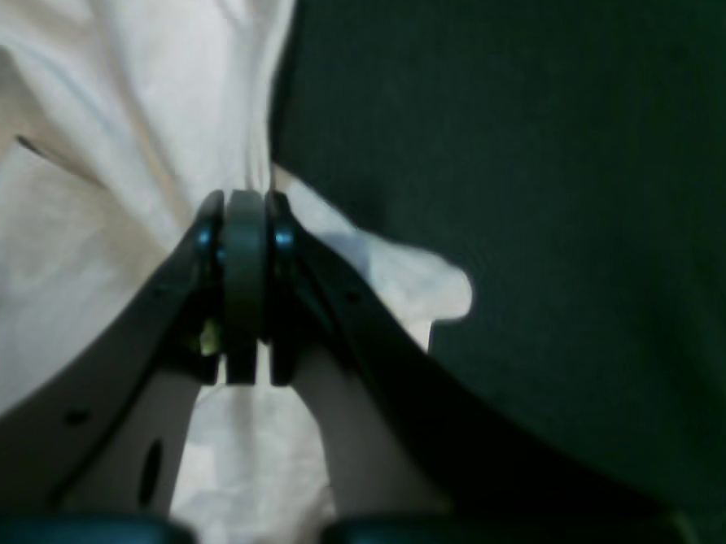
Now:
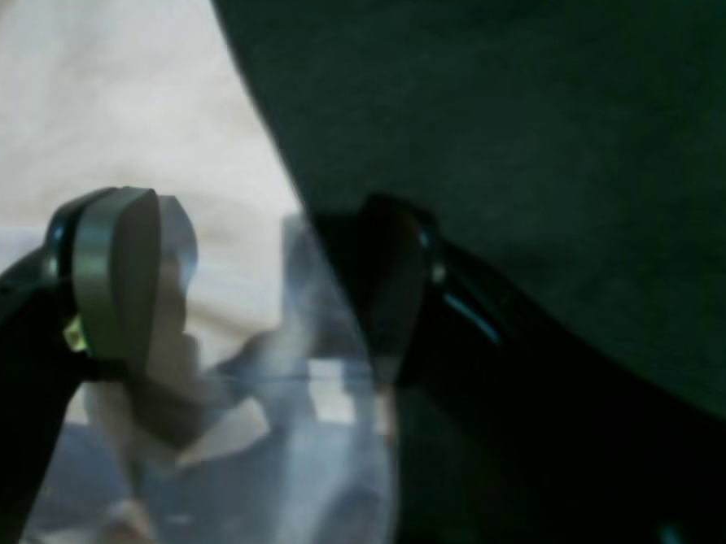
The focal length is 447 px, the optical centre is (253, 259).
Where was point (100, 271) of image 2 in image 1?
moved
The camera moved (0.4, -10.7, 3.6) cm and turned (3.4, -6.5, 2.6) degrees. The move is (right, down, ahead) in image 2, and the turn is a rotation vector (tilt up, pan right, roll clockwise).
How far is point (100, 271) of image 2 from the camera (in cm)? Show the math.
In image 1: it moved, so can't triangulate
Depth ≈ 7.9 cm
